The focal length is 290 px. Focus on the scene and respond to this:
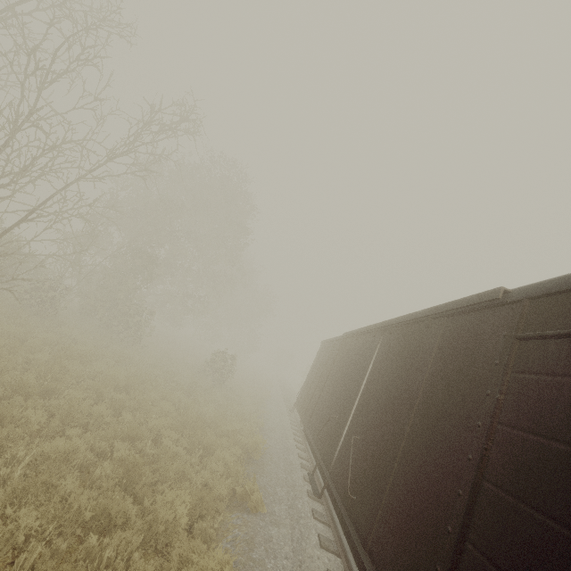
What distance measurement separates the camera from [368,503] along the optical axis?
4098 millimetres

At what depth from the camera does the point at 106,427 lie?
7.07 m

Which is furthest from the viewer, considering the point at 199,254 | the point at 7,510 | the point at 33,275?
the point at 199,254

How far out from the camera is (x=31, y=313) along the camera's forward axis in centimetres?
1373

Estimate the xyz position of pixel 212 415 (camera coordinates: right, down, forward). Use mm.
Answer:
(-2925, 5222, 11484)

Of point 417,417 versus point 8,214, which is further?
point 8,214

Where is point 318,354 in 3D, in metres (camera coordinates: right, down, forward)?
(1.75, 3.61, 14.91)

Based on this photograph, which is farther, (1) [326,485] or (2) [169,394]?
(2) [169,394]

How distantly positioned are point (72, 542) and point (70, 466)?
1354 millimetres

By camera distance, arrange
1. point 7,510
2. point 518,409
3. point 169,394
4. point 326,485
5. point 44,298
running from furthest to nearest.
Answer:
point 44,298
point 169,394
point 326,485
point 7,510
point 518,409

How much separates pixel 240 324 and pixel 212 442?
3184 centimetres

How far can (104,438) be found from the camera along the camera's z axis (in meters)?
6.72

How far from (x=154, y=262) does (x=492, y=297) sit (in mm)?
19773

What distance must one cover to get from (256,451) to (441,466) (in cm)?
750

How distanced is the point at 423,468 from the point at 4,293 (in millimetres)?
18400

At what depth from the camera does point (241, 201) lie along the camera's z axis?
25.6 m

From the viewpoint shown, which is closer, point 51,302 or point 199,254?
point 51,302

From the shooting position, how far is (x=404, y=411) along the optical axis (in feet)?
14.1

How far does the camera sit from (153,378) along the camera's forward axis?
517 inches

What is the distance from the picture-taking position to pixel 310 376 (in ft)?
46.7

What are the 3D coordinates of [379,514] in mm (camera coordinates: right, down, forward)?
(1245, 3028, 3777)

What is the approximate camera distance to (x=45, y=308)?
1459 centimetres

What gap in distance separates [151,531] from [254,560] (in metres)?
1.77
